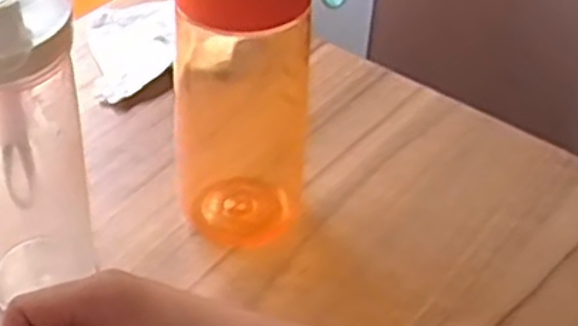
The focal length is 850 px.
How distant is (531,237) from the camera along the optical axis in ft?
1.670

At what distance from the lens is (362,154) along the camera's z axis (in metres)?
0.552

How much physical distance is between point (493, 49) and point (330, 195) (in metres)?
1.005

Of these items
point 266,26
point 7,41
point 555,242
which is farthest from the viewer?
point 555,242

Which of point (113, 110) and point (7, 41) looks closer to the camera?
point (7, 41)

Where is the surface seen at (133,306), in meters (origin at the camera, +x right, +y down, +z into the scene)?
(-0.065, 0.060, 0.354)

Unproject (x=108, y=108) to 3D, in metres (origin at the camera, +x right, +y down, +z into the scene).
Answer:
(-0.121, -0.036, 0.561)

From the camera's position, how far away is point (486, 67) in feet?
4.868

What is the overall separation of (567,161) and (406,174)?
3.85 inches

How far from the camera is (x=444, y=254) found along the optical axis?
0.497 m

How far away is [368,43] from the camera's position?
1.594 meters

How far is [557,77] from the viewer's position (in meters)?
1.427

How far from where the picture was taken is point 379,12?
1545 millimetres

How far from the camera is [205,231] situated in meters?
0.491

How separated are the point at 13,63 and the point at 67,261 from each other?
6.59 inches

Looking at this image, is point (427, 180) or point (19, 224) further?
point (427, 180)

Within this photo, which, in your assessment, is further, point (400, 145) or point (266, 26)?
point (400, 145)

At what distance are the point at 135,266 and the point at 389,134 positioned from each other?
0.192m

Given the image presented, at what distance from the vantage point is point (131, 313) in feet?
1.156

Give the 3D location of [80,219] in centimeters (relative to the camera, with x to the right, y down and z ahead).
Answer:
(-11.0, 3.0, 44.0)

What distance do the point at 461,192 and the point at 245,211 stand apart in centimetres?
13.1

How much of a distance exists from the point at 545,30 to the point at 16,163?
43.57 inches

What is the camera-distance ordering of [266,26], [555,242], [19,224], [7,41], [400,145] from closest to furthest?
[7,41] → [266,26] → [19,224] → [555,242] → [400,145]
